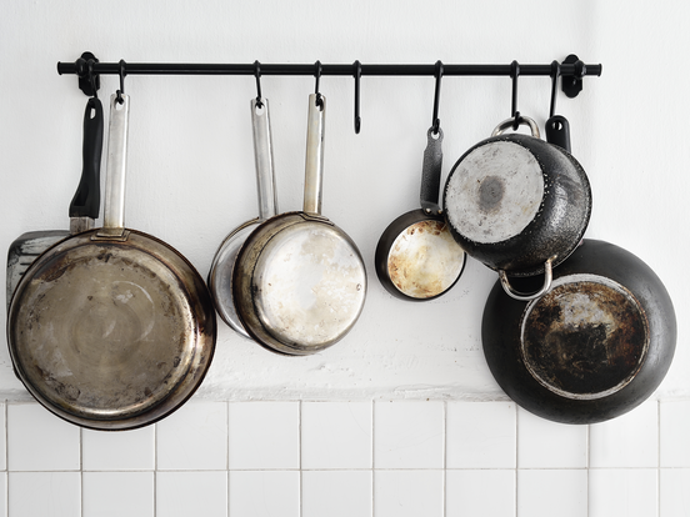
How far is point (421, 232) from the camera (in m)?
0.81
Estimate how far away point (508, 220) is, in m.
0.72
